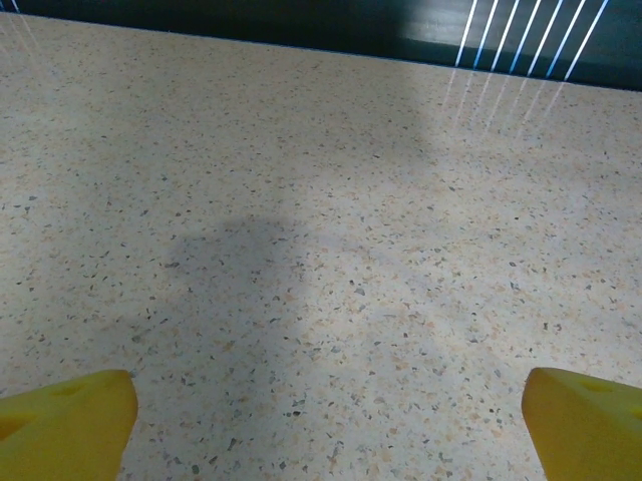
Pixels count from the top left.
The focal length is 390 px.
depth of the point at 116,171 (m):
0.26
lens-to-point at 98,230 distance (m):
0.22
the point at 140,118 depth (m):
0.30
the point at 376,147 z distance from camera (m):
0.29
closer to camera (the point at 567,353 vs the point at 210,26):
point at 567,353
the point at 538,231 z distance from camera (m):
0.24
